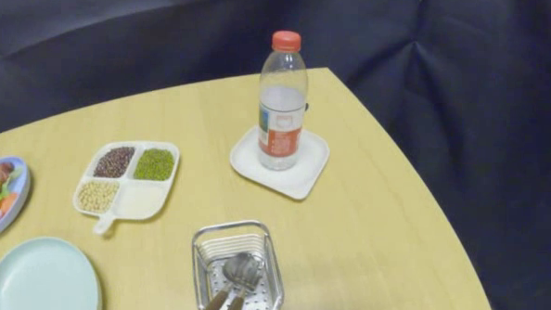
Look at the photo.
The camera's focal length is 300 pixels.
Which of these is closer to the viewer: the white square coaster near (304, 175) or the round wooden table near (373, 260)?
the round wooden table
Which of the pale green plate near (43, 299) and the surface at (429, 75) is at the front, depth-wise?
the pale green plate near (43, 299)
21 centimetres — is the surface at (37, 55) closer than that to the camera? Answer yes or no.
no
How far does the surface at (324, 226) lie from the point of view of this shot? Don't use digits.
thirty-seven centimetres
